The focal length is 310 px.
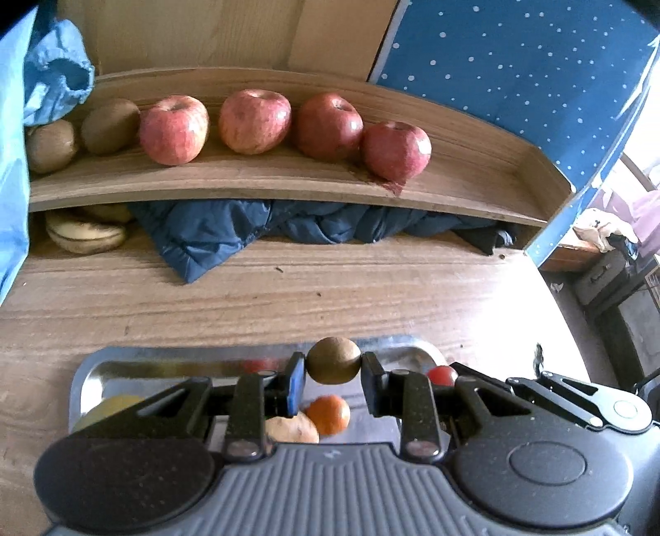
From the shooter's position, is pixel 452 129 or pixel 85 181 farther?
pixel 452 129

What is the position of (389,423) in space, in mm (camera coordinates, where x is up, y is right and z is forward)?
(-109, 45, 223)

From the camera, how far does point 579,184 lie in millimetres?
384

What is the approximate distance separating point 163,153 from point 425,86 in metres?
0.286

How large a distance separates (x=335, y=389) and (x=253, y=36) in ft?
1.093

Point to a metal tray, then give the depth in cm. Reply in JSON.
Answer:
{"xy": [95, 367], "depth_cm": 16.8}

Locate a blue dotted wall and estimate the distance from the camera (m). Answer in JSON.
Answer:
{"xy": [516, 62], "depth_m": 0.249}

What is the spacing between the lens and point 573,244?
51.32 inches

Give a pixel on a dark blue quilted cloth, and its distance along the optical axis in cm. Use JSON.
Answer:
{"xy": [256, 227], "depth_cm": 26.5}

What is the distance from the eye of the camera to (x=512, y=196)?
14.45 inches

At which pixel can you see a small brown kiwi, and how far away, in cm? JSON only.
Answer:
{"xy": [333, 360], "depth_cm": 13.6}

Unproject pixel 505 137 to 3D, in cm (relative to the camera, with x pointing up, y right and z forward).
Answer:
(21.7, 25.2, 35.5)

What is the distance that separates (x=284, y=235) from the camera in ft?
0.995

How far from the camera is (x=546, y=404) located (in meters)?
0.131

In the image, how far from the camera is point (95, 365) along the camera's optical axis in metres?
0.168

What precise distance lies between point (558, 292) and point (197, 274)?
6.989 feet

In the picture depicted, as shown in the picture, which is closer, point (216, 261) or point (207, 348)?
point (207, 348)

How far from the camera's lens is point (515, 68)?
25.8 centimetres

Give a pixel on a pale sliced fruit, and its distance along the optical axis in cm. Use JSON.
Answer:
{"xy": [85, 237], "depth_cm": 20.9}

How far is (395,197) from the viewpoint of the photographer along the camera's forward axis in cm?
28.1

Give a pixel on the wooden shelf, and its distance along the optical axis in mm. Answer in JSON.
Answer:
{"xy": [264, 186], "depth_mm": 241}

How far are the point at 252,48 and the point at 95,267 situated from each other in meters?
0.260

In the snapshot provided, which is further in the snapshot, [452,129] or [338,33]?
[452,129]
